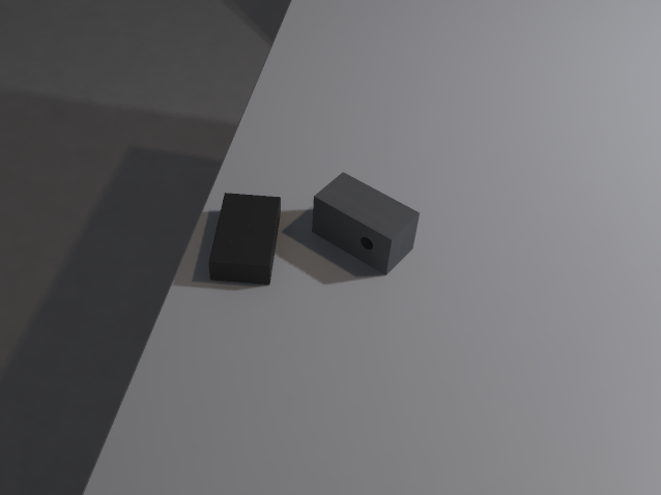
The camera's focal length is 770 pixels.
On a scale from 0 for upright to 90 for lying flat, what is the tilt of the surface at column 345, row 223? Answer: 0 degrees
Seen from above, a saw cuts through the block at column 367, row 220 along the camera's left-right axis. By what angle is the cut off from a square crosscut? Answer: 56 degrees
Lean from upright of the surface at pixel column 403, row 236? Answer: 1 degree
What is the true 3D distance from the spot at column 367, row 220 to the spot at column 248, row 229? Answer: 11.4 cm
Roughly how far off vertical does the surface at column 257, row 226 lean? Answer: 90 degrees
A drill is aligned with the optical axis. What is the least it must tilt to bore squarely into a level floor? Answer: 44 degrees
